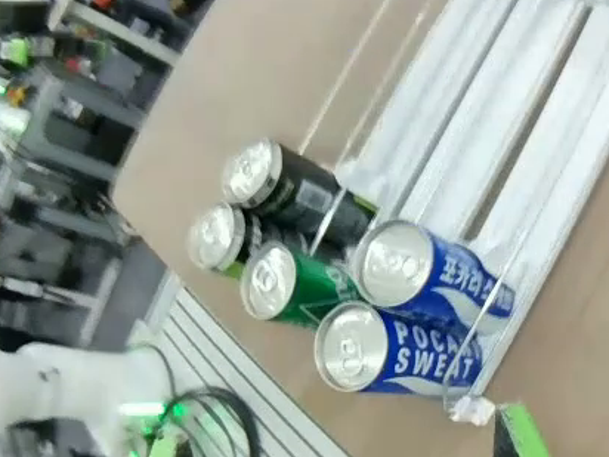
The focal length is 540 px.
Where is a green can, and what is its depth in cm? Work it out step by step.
Pixel: (288, 287)
Endpoints: (287, 321), (310, 257)
Apparent span = sqrt((310 - 287)^2 + (321 - 257)^2) = 68 px
Real span ≈ 4.5 cm
Depth = focal length * real span / apparent span = 540 * 4.5 / 68 = 35.7 cm
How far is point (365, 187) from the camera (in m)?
0.47
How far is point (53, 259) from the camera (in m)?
2.76
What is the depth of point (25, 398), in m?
0.61
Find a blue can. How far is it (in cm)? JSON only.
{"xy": [368, 348], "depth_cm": 29.7}
